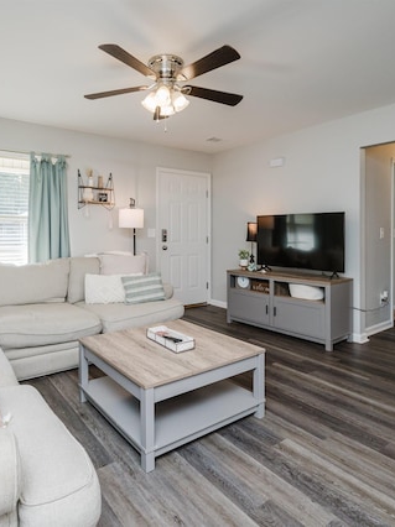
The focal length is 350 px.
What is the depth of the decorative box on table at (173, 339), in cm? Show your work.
Edges: (146, 330), (194, 348)
Actual size ≈ 33.0 cm
Apparent size = √((194 - 146)² + (348 - 330)²) = 51 px
Depth = focal length · actual size / apparent size = 350 · 33.0 / 51 = 226.5 cm
